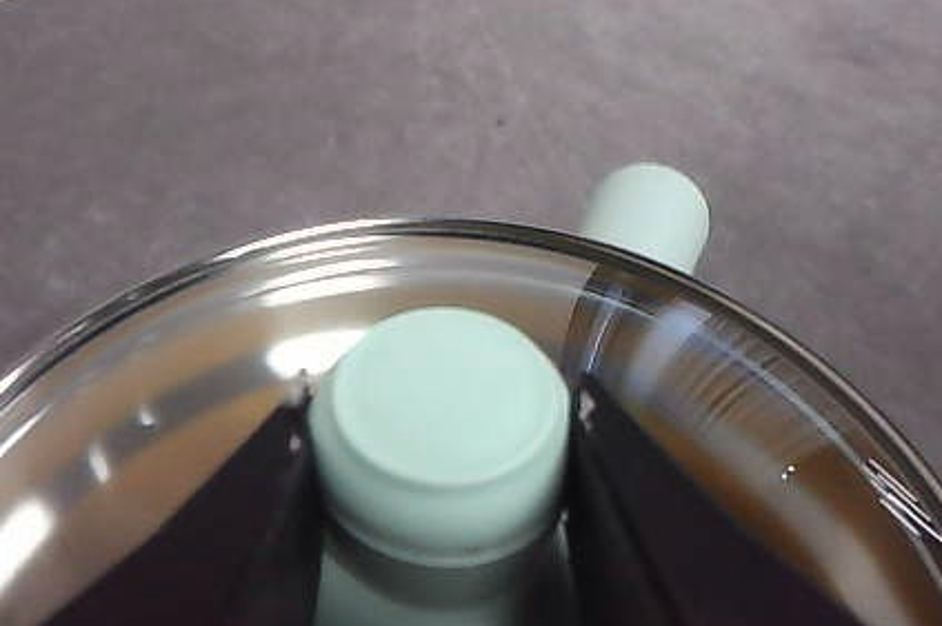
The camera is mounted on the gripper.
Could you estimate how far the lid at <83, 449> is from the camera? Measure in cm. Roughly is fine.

17 centimeters

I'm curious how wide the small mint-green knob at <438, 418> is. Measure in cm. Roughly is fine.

3 centimeters

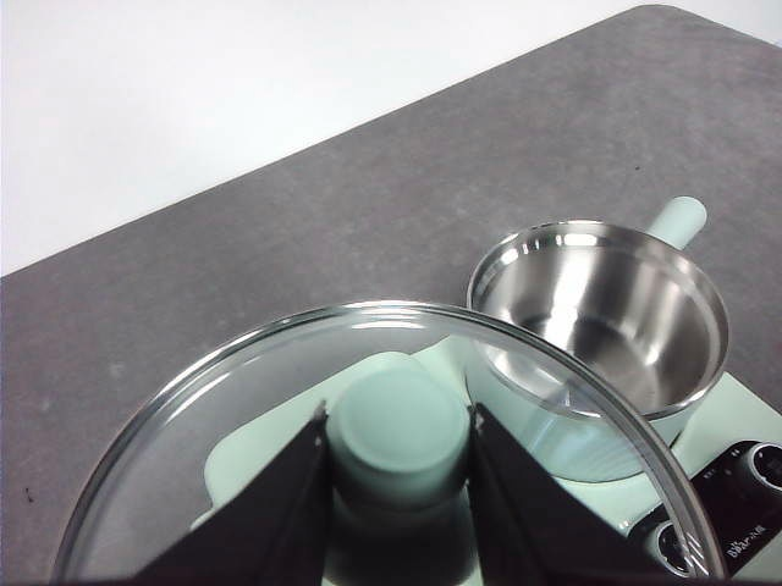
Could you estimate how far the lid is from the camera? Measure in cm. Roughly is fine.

16 centimeters

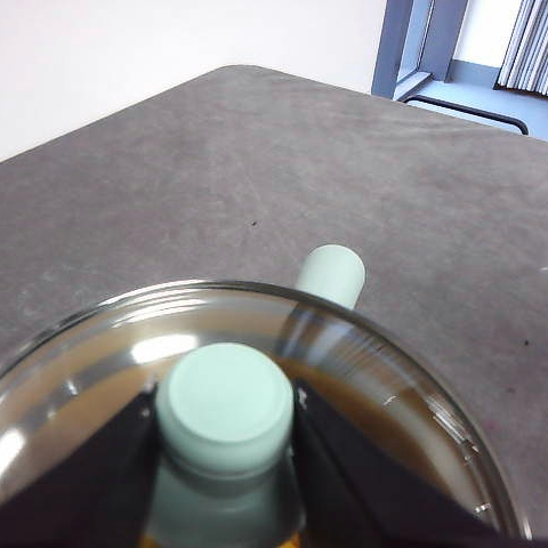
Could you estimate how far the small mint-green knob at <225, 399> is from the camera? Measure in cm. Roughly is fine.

10 centimeters

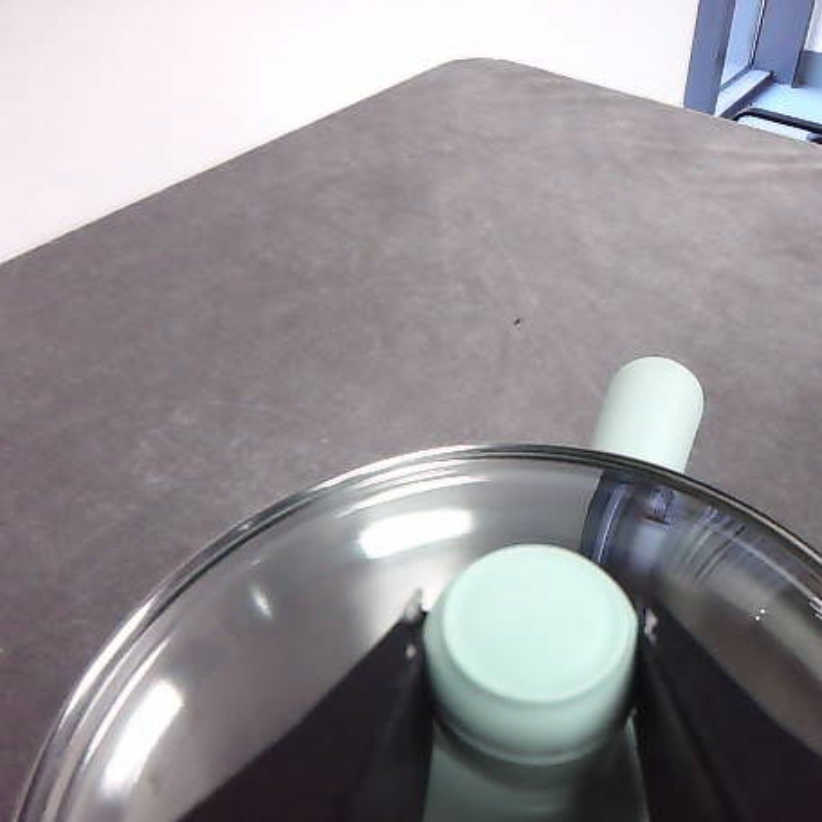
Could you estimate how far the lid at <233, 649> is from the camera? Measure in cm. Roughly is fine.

16 centimeters

